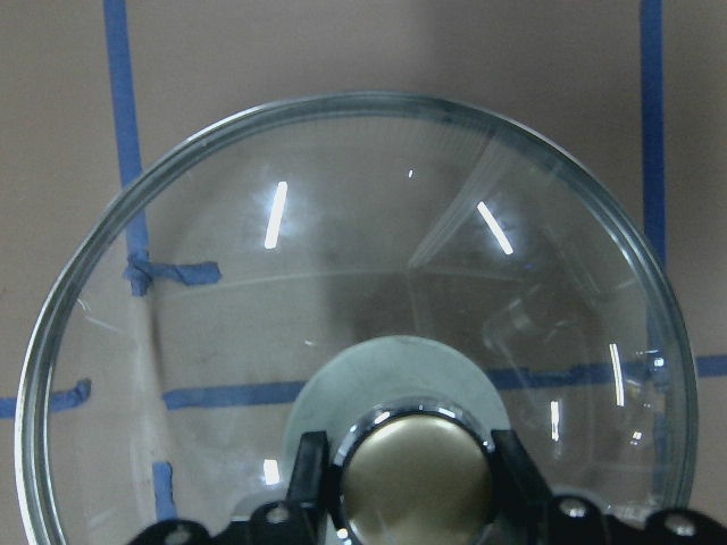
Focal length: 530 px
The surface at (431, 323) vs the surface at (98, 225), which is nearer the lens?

the surface at (98, 225)

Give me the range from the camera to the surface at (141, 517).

25.4 centimeters

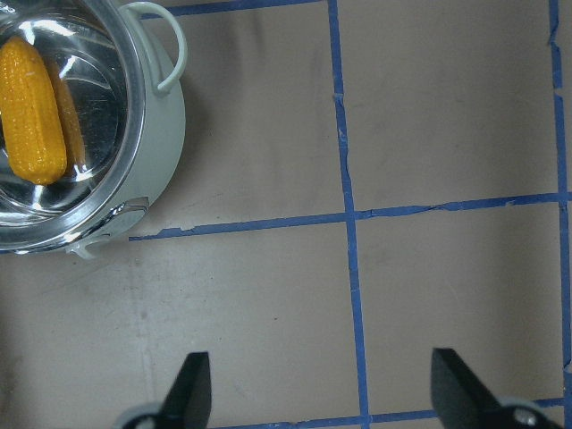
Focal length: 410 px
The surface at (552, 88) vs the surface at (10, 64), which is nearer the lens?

the surface at (10, 64)

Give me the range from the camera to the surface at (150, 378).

48.0 centimeters

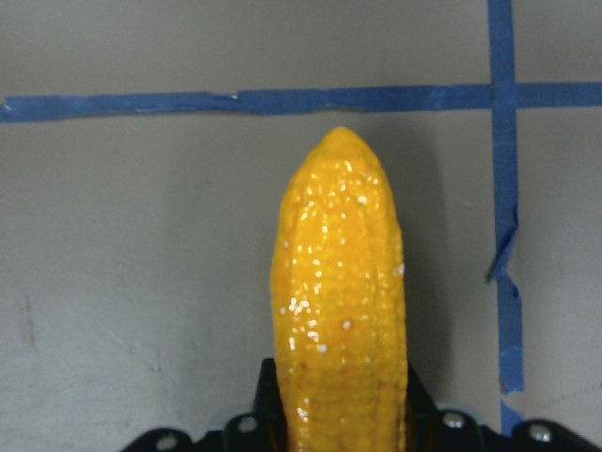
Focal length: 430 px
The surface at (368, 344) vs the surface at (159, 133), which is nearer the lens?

the surface at (368, 344)

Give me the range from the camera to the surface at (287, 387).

13.4 centimeters

